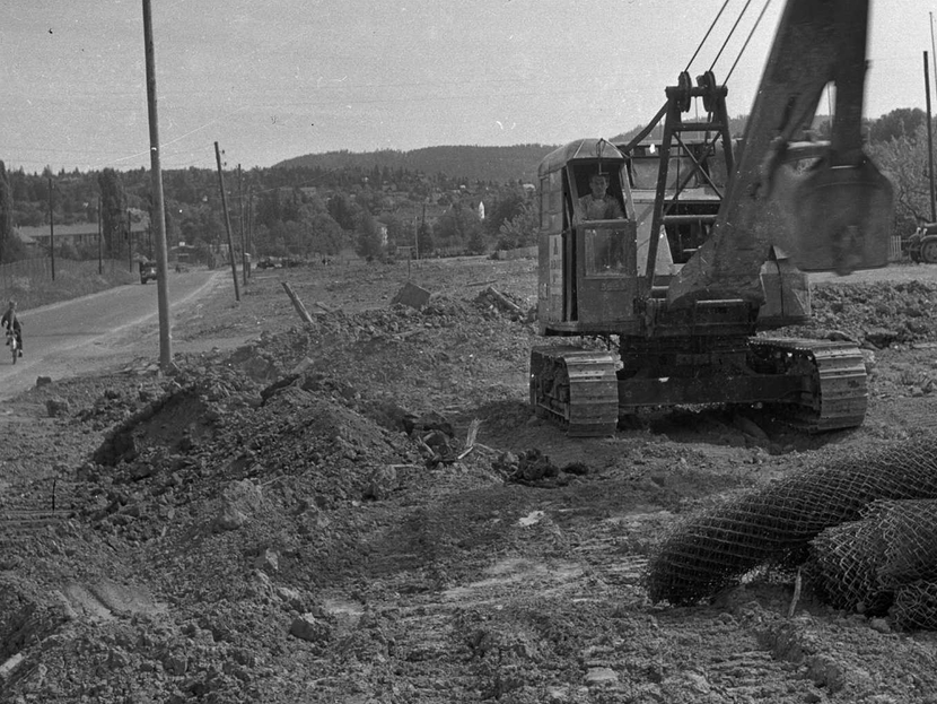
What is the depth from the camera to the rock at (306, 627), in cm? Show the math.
Edges: (289, 628), (327, 629)
Real span across the line of sight: about 19.4 cm
Span in the image = sqrt((327 - 289)^2 + (629 - 628)^2) = 38 px
Focal length: about 1270 px
Depth = focal length * real span / span in the image = 1270 * 19.4 / 38 = 648.4 cm
